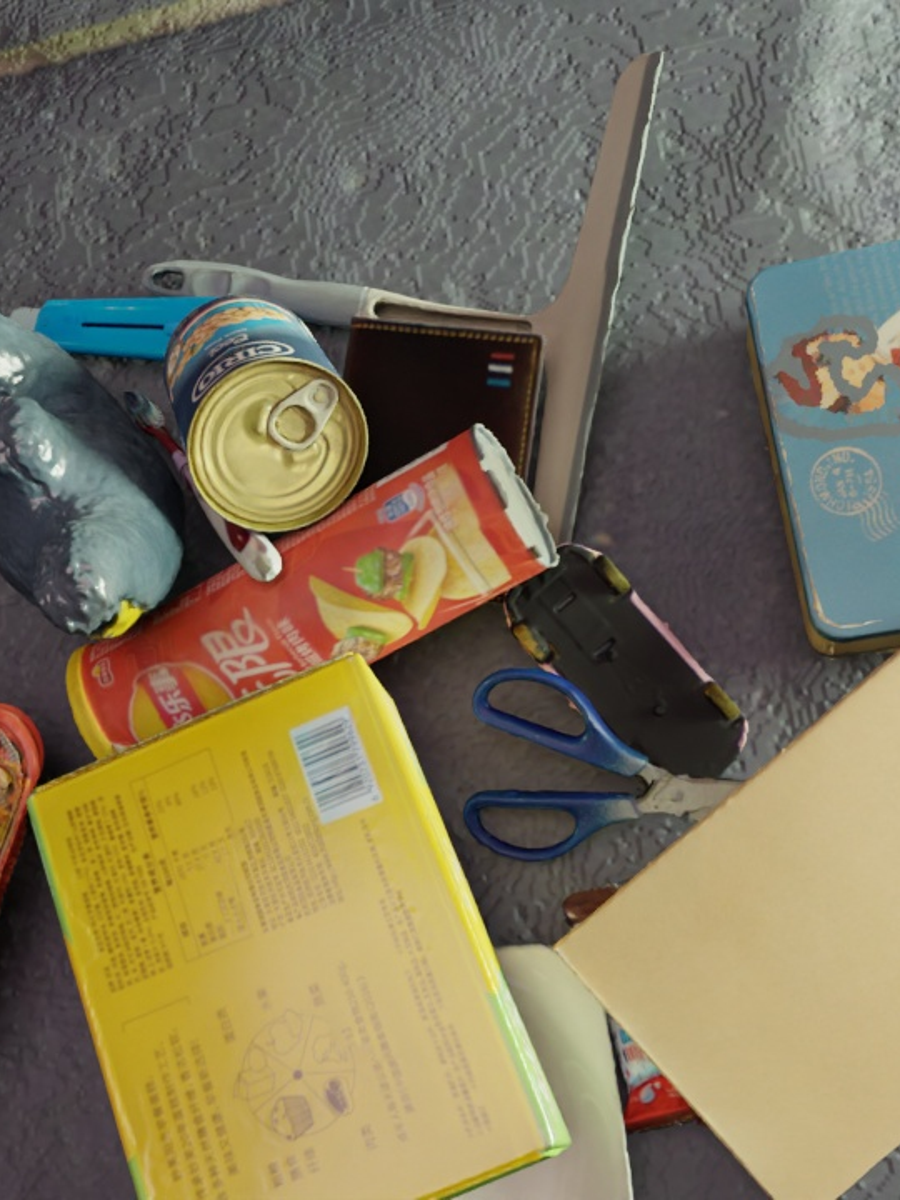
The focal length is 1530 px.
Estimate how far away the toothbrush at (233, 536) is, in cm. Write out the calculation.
Opposite edges: (123, 396), (277, 578)
True size across the view: about 10.9 cm
Size in the image = sqrt((277 - 123)^2 + (578 - 396)^2) = 238 px
Distance = focal length * true size / size in the image = 1530 * 10.9 / 238 = 70.1 cm
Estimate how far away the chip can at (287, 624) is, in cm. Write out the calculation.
Opposite edges: (83, 739), (529, 488)
True size across the view: about 22.5 cm
Size in the image = sqrt((529 - 83)^2 + (739 - 488)^2) = 512 px
Distance = focal length * true size / size in the image = 1530 * 22.5 / 512 = 67.2 cm
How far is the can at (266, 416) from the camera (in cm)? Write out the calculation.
Opposite edges: (266, 300), (266, 534)
True size across the view: about 10.3 cm
Size in the image = 534 - 300 = 234 px
Distance = focal length * true size / size in the image = 1530 * 10.3 / 234 = 67.3 cm
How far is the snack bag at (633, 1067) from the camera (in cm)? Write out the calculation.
Opposite edges: (592, 887), (661, 1128)
True size across the view: about 10.3 cm
Size in the image = sqrt((661 - 592)^2 + (1128 - 887)^2) = 251 px
Distance = focal length * true size / size in the image = 1530 * 10.3 / 251 = 62.8 cm
